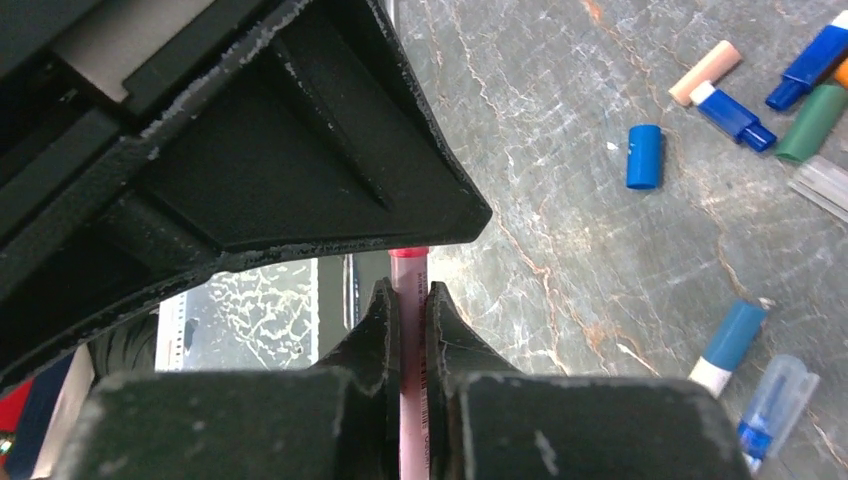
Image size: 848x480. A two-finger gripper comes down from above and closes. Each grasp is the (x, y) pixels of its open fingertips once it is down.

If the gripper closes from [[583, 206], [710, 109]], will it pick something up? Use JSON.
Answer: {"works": false, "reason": "blocked"}

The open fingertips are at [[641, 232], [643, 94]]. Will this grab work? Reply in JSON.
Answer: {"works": true}

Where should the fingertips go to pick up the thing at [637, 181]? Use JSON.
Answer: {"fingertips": [[612, 162], [687, 158]]}

